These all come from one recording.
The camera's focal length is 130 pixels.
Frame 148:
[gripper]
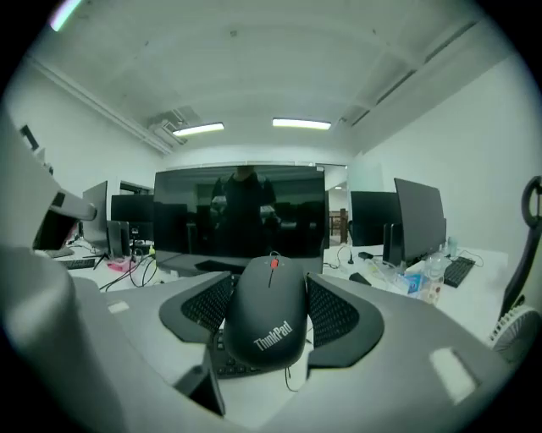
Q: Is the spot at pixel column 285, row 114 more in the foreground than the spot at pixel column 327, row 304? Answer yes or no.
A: No.
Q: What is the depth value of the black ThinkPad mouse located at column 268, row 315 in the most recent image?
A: 62 mm.
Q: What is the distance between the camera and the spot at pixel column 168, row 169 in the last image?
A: 2873 mm.
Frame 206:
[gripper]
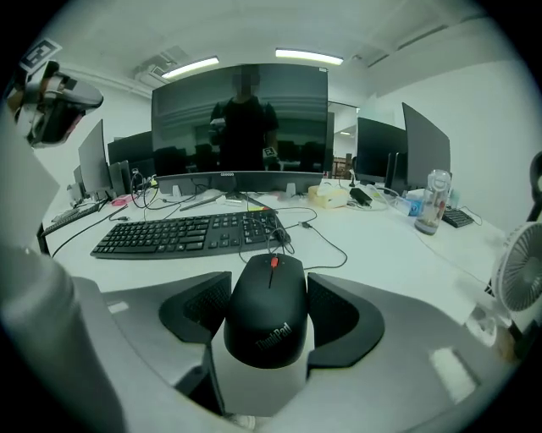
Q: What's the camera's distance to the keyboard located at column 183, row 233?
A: That's 213 mm.
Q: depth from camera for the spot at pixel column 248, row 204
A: The spot at pixel column 248, row 204 sits about 418 mm away.
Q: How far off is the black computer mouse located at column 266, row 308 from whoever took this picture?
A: It's roughly 76 mm from the lens.
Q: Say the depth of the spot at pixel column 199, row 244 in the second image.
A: Its depth is about 193 mm.
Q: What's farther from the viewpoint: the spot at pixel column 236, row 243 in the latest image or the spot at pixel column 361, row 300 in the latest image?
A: Looks like the spot at pixel column 236, row 243 in the latest image.
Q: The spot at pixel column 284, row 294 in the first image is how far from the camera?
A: Its depth is about 73 mm.
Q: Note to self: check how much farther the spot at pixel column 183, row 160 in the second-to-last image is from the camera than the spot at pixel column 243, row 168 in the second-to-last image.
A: 2515 mm.
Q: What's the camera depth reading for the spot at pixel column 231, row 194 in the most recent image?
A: 472 mm or so.
